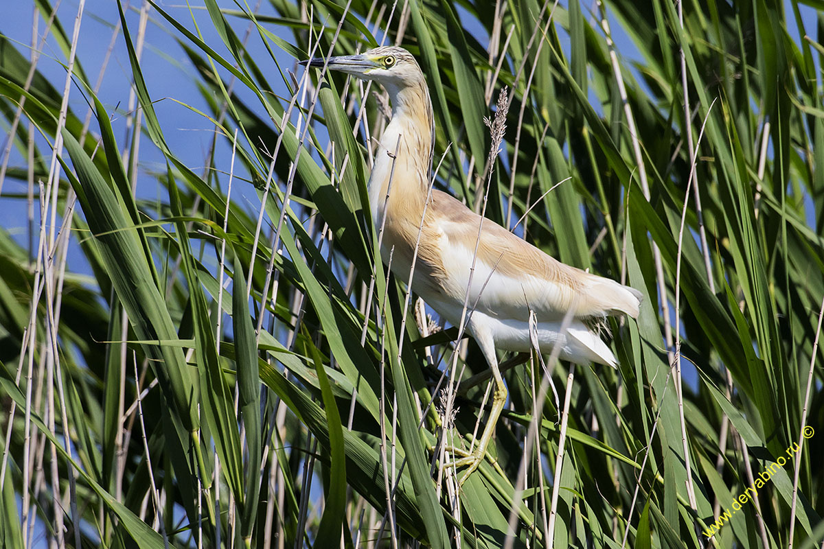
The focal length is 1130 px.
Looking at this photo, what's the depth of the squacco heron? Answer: 100.5 centimeters
